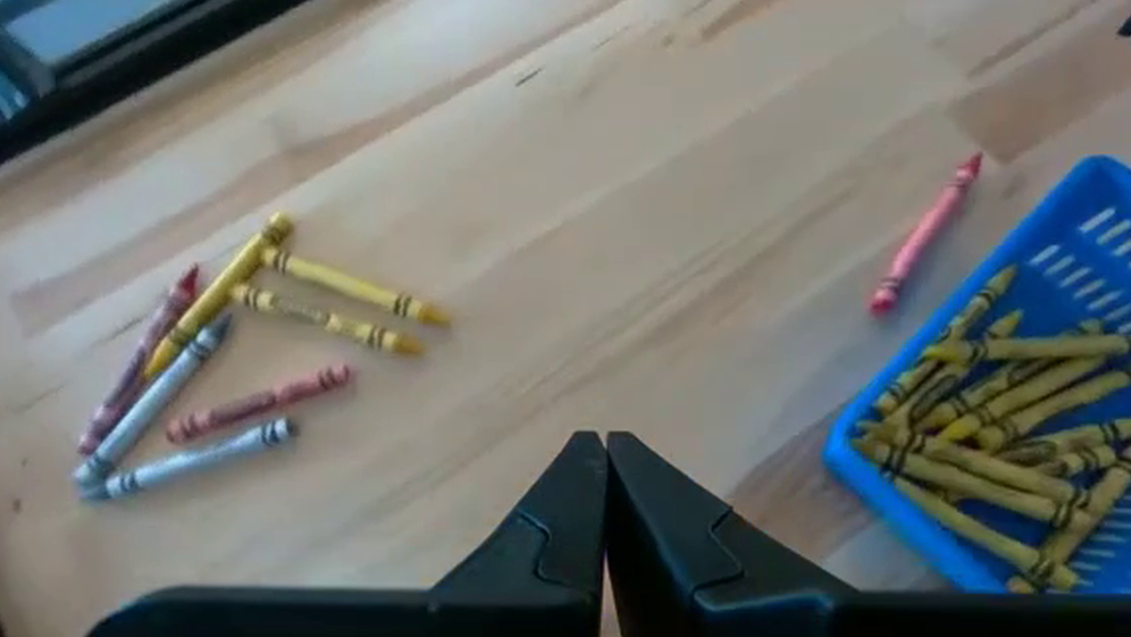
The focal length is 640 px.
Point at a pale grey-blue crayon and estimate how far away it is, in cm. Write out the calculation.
Pixel: (91, 473)
Endpoints: (81, 485), (229, 314)
Apparent size = √((229 - 81)² + (485 - 314)²) = 226 px
Real size ≈ 9.2 cm
Depth = focal length × real size / apparent size = 640 × 9.2 / 226 = 26.1 cm
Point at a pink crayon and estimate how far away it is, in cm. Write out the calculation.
Pixel: (125, 388)
Endpoints: (86, 454), (197, 267)
Apparent size = √((197 - 86)² + (454 - 267)²) = 217 px
Real size ≈ 9.3 cm
Depth = focal length × real size / apparent size = 640 × 9.3 / 217 = 27.4 cm
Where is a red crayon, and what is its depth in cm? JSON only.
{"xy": [948, 202], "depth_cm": 28.6}
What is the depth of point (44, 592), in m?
0.26
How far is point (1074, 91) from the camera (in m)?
0.30
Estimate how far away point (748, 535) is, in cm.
6.9
